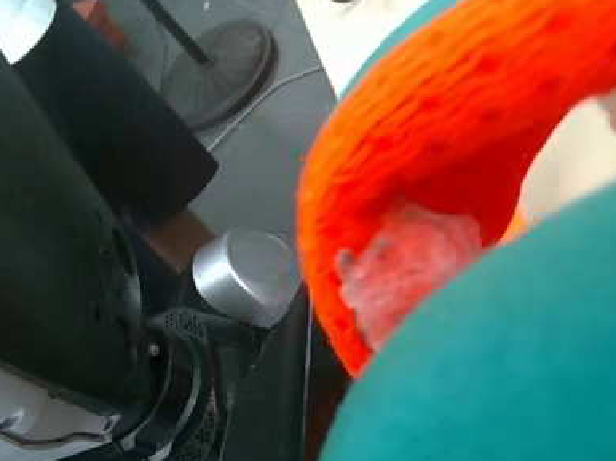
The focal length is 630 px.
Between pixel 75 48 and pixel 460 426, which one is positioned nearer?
pixel 460 426

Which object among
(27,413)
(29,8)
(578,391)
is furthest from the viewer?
(29,8)

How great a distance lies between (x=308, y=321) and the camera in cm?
7.0

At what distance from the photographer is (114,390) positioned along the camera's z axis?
0.978ft

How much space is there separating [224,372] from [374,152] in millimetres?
358

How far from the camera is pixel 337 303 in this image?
67mm

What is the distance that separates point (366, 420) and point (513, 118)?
0.110 ft

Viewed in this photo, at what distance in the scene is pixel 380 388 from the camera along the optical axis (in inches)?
2.43

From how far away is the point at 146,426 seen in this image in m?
0.35

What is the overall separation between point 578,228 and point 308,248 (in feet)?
0.09

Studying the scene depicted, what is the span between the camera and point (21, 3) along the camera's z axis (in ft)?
2.43

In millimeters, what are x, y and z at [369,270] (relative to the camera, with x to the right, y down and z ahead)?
(6, 4, 66)

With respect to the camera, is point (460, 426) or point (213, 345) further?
point (213, 345)

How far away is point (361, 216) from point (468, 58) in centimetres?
1.9

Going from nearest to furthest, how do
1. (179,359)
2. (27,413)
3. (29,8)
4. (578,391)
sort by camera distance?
(578,391) < (27,413) < (179,359) < (29,8)

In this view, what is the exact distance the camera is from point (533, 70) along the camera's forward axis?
2.37 inches

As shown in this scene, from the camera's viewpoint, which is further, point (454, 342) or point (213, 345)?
point (213, 345)

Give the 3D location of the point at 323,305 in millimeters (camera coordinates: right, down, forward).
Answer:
(2, 8, 68)

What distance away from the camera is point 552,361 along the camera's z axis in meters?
0.05

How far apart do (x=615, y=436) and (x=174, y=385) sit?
1.126 ft

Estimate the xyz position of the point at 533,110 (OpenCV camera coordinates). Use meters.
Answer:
(0.023, -0.012, 0.063)

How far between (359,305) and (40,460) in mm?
248

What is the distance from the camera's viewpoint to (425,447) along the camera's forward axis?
5.6 cm
